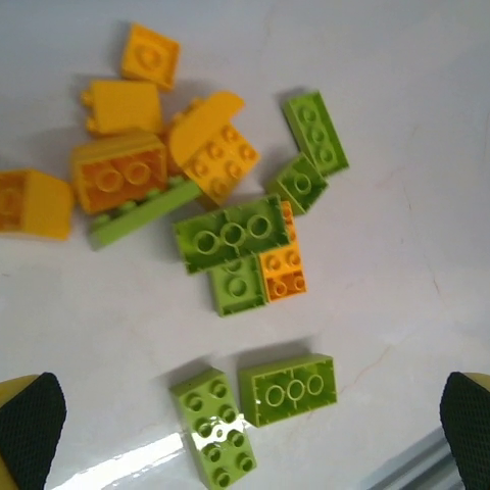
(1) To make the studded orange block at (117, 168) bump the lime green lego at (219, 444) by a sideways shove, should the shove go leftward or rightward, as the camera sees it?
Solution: rightward
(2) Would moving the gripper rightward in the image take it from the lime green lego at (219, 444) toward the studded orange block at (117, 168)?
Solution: no
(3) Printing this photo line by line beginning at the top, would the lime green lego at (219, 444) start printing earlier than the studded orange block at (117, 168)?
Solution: no
